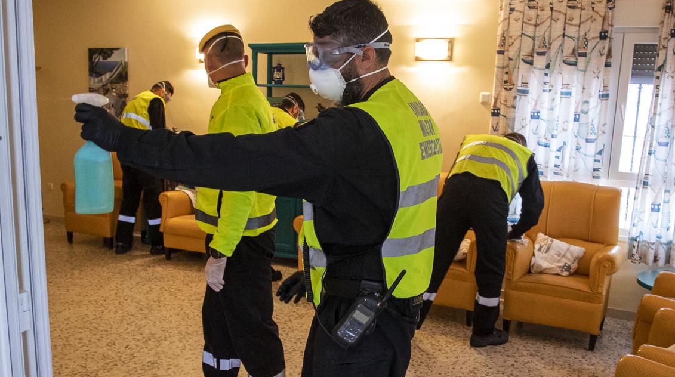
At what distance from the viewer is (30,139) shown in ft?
3.79

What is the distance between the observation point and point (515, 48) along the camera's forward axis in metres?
4.50

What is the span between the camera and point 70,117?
6.60 metres

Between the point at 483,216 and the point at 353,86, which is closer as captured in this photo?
the point at 353,86

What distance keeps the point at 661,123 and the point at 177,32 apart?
4590 millimetres

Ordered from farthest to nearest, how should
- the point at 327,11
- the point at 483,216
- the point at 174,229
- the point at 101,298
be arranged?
the point at 174,229
the point at 101,298
the point at 483,216
the point at 327,11

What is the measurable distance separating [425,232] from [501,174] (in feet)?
6.96

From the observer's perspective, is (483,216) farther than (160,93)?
No

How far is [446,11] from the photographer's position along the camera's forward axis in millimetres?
4792

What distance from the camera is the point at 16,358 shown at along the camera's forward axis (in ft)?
3.86

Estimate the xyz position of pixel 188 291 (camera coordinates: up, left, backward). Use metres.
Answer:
(-0.81, 1.17, -4.49)

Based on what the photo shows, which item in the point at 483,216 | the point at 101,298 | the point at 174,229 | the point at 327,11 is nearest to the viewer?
the point at 327,11

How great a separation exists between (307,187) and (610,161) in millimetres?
4002

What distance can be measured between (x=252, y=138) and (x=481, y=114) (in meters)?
3.93

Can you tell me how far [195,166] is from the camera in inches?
45.0

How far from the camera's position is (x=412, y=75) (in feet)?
16.3

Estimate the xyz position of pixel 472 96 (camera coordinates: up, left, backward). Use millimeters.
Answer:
(774, -1137, -4832)

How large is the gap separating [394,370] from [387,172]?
0.55 m

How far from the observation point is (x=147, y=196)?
5571 mm

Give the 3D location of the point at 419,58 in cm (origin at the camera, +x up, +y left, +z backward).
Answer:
(111, -69, -488)

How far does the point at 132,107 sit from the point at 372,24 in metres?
4.31

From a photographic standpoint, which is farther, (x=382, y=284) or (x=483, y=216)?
(x=483, y=216)

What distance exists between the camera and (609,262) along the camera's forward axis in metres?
3.63
